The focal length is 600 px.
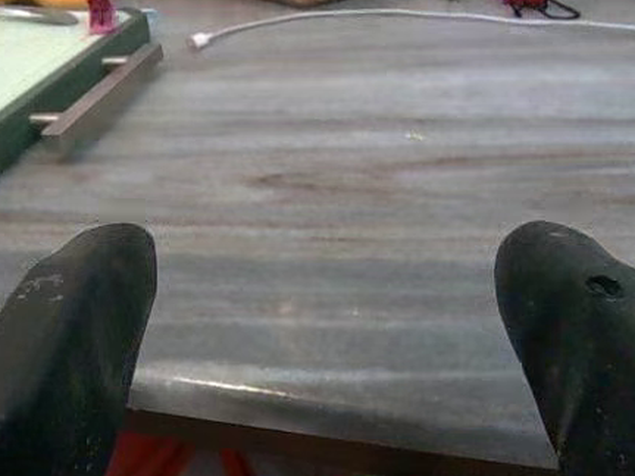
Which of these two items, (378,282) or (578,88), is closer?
(378,282)

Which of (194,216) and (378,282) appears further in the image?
(194,216)

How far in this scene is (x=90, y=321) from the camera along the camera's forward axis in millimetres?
73

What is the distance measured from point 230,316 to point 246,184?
0.082 m

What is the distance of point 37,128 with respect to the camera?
0.297 m

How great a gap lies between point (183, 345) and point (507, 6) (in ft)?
1.375

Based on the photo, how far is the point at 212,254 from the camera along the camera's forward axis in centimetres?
22.4

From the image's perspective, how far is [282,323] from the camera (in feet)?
0.641

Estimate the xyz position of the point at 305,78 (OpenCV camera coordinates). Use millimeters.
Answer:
(-8, -98, 365)

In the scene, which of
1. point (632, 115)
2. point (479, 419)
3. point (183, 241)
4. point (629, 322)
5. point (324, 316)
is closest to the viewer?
point (629, 322)

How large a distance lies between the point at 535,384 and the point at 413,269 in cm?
12.4

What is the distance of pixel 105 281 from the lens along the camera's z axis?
0.262 ft

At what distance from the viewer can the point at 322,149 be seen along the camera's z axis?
0.289 meters

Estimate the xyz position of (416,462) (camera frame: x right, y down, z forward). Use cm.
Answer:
(2.8, 6.3, 17.2)

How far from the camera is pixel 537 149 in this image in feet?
0.938

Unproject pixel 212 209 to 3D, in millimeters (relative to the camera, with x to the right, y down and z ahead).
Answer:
(-44, -12, 248)

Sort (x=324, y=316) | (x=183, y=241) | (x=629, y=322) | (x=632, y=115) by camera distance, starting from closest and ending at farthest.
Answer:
(x=629, y=322) → (x=324, y=316) → (x=183, y=241) → (x=632, y=115)

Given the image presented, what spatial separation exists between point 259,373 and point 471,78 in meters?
0.250

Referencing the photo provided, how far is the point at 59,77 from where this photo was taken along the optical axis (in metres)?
0.322

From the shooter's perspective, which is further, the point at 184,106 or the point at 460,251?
the point at 184,106

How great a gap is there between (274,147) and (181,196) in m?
0.057

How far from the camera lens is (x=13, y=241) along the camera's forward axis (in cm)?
23.2

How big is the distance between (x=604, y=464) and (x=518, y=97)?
29.2 cm
